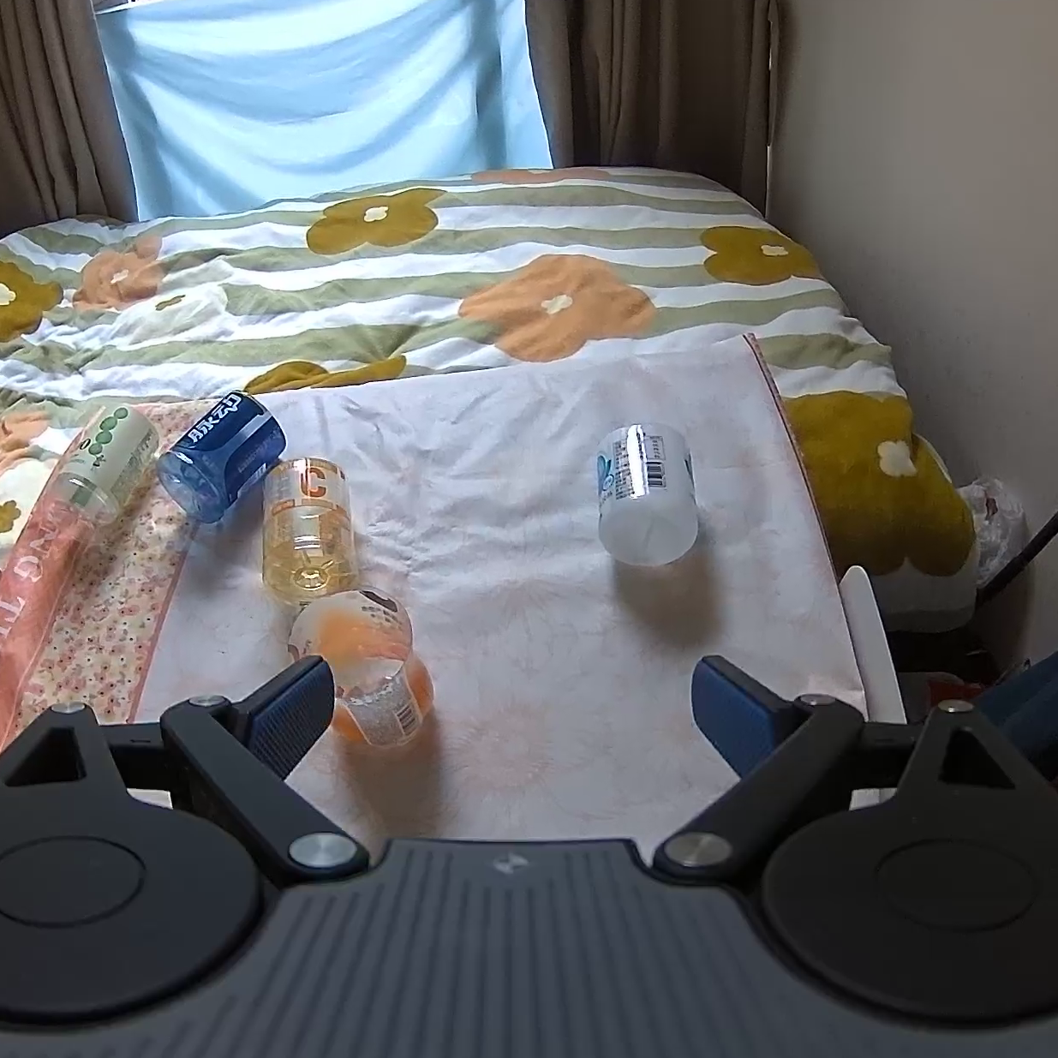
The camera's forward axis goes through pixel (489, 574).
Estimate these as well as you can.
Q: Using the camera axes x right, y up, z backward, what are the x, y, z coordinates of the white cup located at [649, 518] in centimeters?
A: (8.1, -0.3, -36.3)
